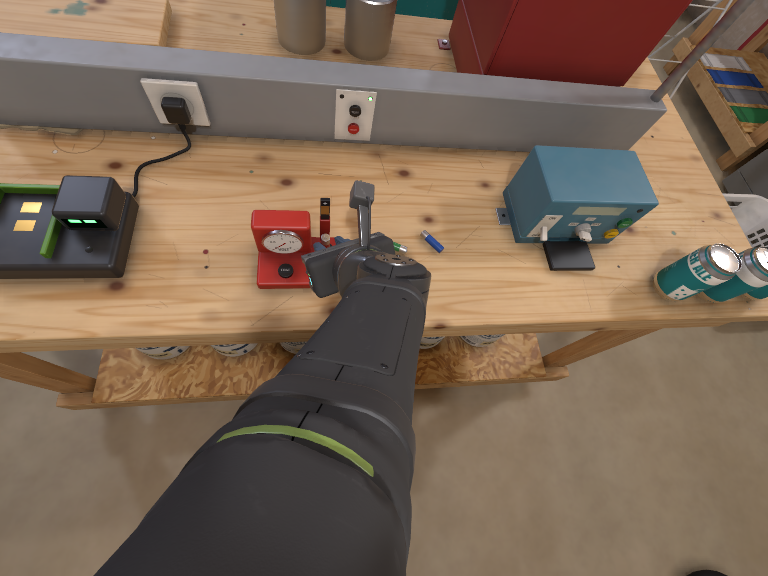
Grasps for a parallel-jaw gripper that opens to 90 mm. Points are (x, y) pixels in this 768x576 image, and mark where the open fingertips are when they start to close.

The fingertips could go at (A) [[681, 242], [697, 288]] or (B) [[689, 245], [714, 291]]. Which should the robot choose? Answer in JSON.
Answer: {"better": "B", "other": "slips"}

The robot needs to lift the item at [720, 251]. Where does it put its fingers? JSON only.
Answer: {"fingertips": [[690, 246], [725, 288]]}

